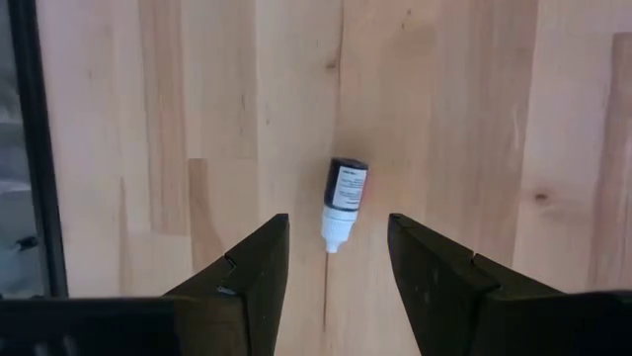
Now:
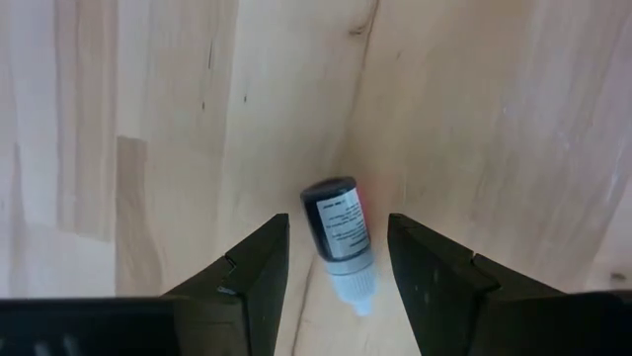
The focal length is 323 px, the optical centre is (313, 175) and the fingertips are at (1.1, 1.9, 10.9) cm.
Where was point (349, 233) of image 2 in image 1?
[350, 194]
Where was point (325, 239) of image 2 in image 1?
[333, 191]
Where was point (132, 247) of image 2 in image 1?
[202, 237]
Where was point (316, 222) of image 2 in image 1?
[333, 179]
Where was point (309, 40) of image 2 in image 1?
[302, 76]
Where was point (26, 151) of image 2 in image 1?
[127, 180]
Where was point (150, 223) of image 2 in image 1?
[213, 217]
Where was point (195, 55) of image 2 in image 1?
[233, 99]
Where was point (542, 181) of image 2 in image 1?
[470, 141]
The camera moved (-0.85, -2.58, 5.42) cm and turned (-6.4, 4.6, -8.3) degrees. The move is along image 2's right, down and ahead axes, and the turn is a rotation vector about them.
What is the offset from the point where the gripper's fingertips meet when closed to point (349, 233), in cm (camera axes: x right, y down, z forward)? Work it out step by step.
In image 1: (350, 194)
Lens distortion: small
Corrected for the turn = (350, 194) rotated by (6.4, -4.6, 8.3) degrees = (323, 161)
Disparity in y = 161 - 233 = -72 px
Pixels from centre = 161 - 175 = -14 px
Depth = (focal length * move down - pixels from centre * move ahead) / disparity = (323 * (-2.58) - (-14) * 5.42) / (-72) = (-833.34 - (-75.88)) / (-72) = -757.46 / (-72) = 10.5 cm
Right of the camera = (x - centre x) * depth / focal length = (349 - 313) * 10.5 / 323 = 1.2 cm
Down from the camera = (y - centre y) * depth / focal length = (233 - 175) * 10.5 / 323 = 1.9 cm
From the fingertips = (right, down, depth) - fingertips = (1.2, 1.9, 10.5) - (1.1, 1.9, 10.9) = (0.1, 0.0, -0.4) cm
Would closing now pinch that exact spot? yes
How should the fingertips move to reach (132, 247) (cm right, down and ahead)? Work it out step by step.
In image 1: (202, 237)
Lens distortion: small
Corrected for the turn = (202, 237) rotated by (6.4, -4.6, 8.3) degrees = (168, 183)
Disparity in y = 183 - 247 = -64 px
Pixels from centre = 183 - 175 = 8 px
Depth = (focal length * move down - pixels from centre * move ahead) / disparity = (323 * (-2.58) - 8 * 5.42) / (-64) = (-833.34 - 43.36) / (-64) = -876.7 / (-64) = 13.7 cm
Right of the camera = (x - centre x) * depth / focal length = (132 - 313) * 13.7 / 323 = -7.7 cm
Down from the camera = (y - centre y) * depth / focal length = (247 - 175) * 13.7 / 323 = 3.1 cm
From the fingertips = (right, down, depth) - fingertips = (-7.7, 3.1, 13.7) - (1.1, 1.9, 10.9) = (-8.8, 1.2, 2.8) cm
Would closing now pinch that exact spot? no
